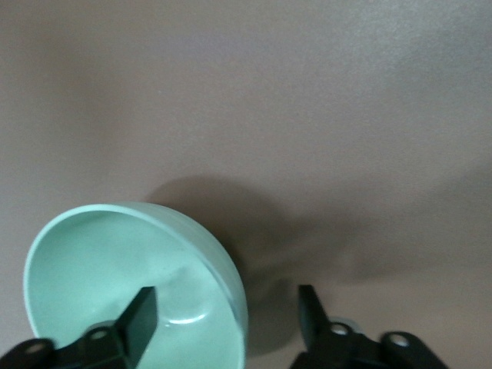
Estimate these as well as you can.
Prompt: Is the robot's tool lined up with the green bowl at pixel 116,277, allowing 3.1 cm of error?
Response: Nope.

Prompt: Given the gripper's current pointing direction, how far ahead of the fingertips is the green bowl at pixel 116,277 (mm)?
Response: About 24 mm.

